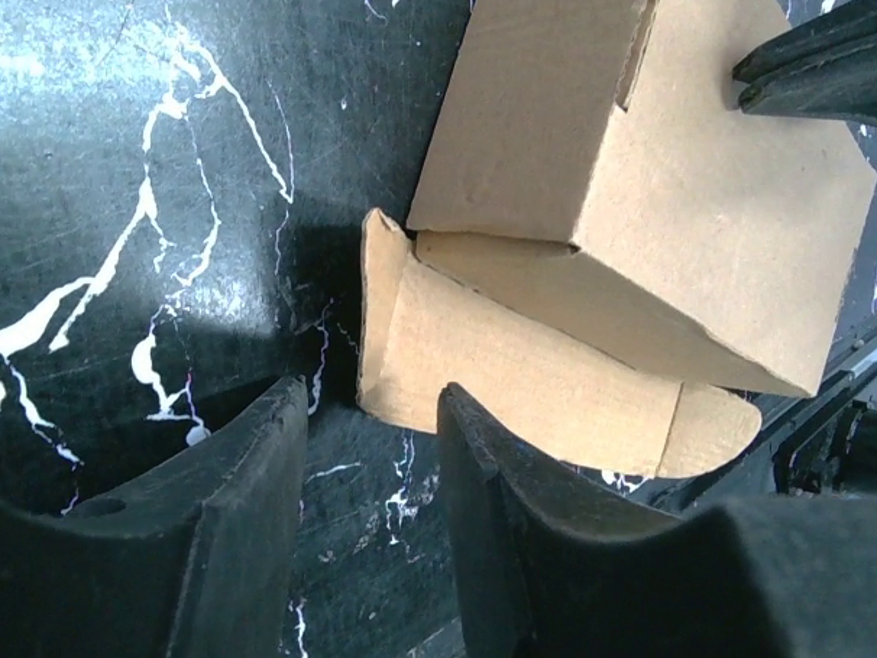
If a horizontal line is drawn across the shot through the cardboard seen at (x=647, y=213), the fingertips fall below it.
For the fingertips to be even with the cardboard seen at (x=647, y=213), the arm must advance 0.027m.
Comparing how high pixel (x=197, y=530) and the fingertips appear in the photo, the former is lower.
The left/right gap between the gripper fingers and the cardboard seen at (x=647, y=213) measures 0.063m right.
